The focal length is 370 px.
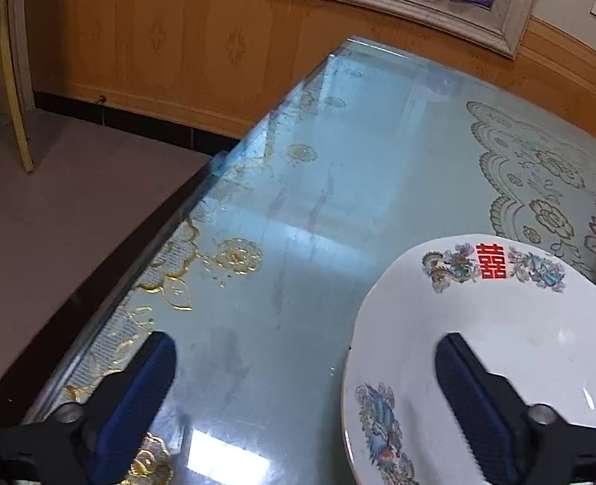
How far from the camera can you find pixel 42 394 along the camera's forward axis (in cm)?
12.6

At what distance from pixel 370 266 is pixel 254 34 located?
4.422 ft

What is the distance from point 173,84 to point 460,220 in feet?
5.195

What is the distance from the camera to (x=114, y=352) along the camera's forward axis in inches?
5.88

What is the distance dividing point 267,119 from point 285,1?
44.38 inches

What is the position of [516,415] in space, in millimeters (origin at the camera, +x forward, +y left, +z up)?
(67, -49, -40)

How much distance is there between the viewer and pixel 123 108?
167.6 cm

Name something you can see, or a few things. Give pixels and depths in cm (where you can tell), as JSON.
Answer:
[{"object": "white plate", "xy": [502, 343], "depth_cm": 17.6}, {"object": "glass tabletop", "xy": [284, 198]}]

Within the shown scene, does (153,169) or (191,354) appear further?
(153,169)

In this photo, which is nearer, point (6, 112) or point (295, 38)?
point (295, 38)

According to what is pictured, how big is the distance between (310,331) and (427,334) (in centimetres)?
5.6

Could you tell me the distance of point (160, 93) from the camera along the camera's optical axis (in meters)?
1.564

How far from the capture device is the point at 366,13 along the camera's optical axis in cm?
110.7

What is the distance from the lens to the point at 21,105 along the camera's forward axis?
1774mm

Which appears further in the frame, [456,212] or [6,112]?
[6,112]

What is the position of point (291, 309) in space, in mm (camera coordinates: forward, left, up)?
(186, 3, -34)

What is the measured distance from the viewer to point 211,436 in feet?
0.437

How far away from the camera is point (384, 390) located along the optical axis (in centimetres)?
12.6
